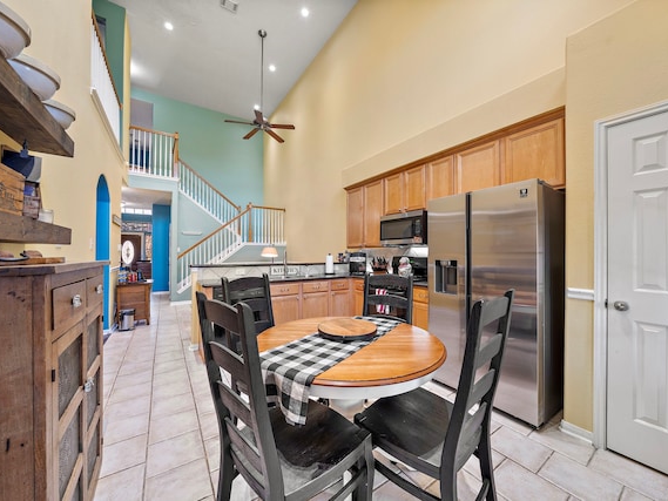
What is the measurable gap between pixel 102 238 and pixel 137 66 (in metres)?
4.73

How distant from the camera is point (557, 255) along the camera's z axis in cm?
215

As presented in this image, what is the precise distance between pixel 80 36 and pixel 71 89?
758 mm

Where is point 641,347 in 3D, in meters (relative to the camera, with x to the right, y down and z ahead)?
(1.82, 0.58, 1.63)

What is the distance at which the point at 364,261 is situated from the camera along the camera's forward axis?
14.8 ft

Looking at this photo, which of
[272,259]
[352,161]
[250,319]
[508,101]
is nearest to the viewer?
[250,319]

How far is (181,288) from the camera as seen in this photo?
6.92 metres

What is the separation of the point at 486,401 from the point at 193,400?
2283mm

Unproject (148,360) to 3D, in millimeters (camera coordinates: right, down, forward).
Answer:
(-2086, 1244, 3283)

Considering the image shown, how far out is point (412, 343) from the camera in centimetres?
143

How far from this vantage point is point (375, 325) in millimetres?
1678

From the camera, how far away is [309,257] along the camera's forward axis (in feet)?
20.4

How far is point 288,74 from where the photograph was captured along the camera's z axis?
6.61 meters

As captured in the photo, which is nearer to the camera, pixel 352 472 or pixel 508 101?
pixel 352 472

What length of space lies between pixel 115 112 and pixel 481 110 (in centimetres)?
530

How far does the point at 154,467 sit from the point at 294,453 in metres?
1.17

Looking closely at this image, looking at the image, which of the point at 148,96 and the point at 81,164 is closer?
the point at 81,164

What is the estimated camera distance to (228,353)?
94 centimetres

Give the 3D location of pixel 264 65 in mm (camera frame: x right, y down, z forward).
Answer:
(-1515, -4091, 6329)

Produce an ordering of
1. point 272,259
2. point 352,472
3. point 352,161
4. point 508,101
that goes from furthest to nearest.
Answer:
1. point 272,259
2. point 352,161
3. point 508,101
4. point 352,472

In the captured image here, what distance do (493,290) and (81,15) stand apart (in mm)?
4595

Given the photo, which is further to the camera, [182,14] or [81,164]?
[182,14]

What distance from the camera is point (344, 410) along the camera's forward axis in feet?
5.58
